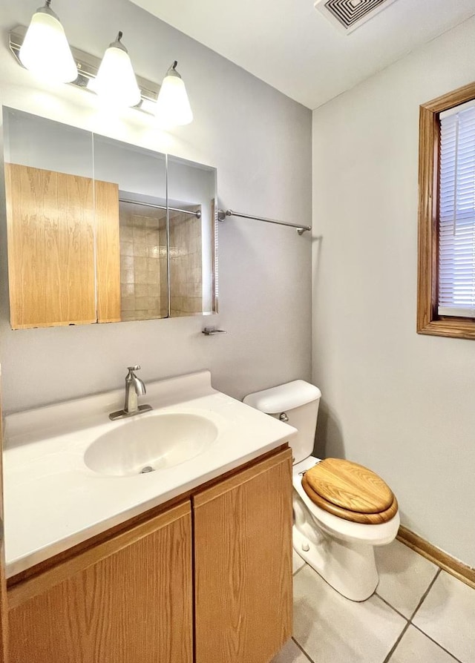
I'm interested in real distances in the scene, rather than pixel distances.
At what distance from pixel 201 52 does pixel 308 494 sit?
76.5 inches

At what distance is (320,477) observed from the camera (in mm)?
1343

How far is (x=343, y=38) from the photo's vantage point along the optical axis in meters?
1.30

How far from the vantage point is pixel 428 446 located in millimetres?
1442

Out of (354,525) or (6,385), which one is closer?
(6,385)

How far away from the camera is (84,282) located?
3.47 ft

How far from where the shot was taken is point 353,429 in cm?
174

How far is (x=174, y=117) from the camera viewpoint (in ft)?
3.87

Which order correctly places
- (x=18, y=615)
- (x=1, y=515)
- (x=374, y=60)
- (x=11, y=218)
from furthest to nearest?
(x=374, y=60) > (x=11, y=218) > (x=18, y=615) > (x=1, y=515)

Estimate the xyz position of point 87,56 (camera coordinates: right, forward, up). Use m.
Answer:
(-0.50, 1.03, 0.92)

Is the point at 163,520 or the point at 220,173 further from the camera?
the point at 220,173

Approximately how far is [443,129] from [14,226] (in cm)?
171

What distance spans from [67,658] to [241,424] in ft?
2.12

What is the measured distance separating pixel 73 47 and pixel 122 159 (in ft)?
1.16

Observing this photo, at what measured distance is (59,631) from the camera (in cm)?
60

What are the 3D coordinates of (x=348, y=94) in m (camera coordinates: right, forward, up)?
(0.58, 1.60, 1.24)

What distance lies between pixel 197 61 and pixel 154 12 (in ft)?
0.71

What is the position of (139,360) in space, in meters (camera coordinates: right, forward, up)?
(-0.39, 1.22, -0.11)

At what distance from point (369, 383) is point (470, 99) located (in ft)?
4.26

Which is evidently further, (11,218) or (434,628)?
(434,628)

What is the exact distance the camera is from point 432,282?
1394 millimetres

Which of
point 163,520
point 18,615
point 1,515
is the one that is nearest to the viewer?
point 1,515

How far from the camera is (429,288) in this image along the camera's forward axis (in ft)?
4.54
